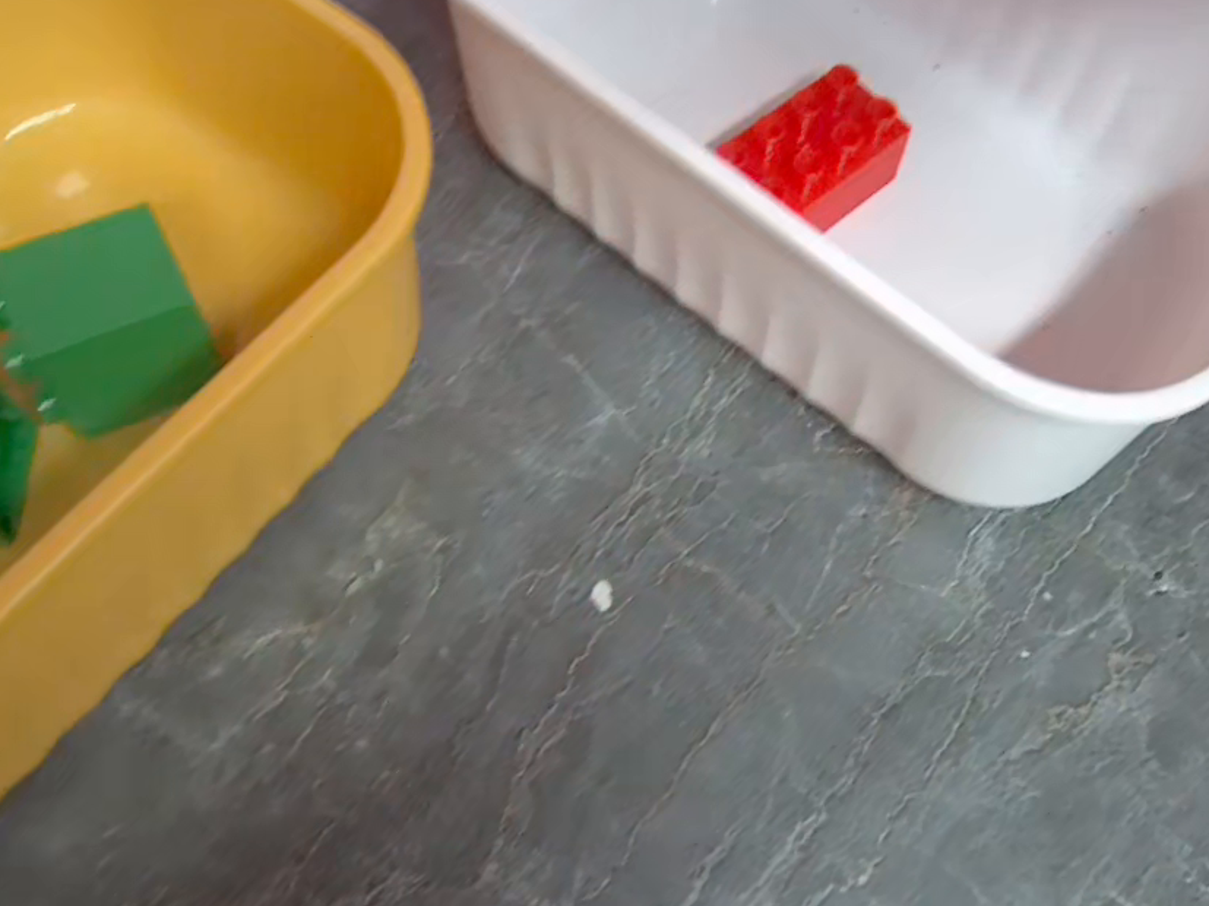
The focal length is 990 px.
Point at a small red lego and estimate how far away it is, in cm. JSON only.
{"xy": [822, 149], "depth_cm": 29.4}
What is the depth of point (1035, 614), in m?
0.266
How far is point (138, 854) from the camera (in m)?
0.219
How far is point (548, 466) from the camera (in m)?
0.268
